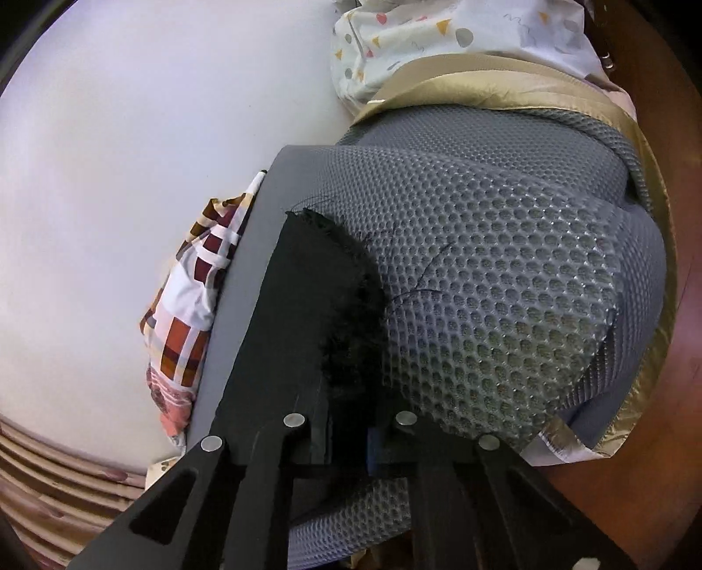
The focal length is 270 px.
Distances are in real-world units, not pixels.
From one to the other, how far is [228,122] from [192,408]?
2.520ft

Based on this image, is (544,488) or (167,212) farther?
(167,212)

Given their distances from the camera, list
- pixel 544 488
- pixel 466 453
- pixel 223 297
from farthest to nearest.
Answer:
pixel 223 297 → pixel 466 453 → pixel 544 488

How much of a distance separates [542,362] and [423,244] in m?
0.079

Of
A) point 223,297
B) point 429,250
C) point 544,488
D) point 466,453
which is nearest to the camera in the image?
point 544,488

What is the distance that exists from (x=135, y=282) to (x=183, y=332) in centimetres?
25.1

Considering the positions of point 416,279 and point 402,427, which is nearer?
point 402,427

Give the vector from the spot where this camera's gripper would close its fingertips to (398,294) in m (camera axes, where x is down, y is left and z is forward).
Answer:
(-0.039, -0.022, 0.003)

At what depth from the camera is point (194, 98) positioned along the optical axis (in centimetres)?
42.7

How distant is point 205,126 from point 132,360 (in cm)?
72.2

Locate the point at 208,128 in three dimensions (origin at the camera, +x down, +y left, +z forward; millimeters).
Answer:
(-412, 344, 485)

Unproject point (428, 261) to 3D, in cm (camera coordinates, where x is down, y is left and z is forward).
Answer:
(-1.8, -3.6, 12.2)

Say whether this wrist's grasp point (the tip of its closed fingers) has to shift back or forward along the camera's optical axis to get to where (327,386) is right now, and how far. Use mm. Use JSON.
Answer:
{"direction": "back", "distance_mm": 30}

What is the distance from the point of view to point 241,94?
467 millimetres

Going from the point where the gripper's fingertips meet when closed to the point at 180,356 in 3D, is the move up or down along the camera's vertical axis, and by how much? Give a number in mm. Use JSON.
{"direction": "down", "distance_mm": 98}

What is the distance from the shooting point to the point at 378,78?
40.1 centimetres

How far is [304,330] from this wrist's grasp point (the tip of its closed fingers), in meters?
0.049

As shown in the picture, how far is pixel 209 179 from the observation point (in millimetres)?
551

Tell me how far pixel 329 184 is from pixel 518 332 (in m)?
0.207

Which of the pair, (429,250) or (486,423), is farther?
(429,250)

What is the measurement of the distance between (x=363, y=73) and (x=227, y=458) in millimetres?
673

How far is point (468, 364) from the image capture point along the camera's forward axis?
0.305 ft

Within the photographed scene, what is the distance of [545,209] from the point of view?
7.7cm

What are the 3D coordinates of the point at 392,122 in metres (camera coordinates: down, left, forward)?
(-0.234, -0.055, 0.300)

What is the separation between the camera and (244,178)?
1.917 feet

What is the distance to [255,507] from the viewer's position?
44mm

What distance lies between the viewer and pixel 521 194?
0.086 meters
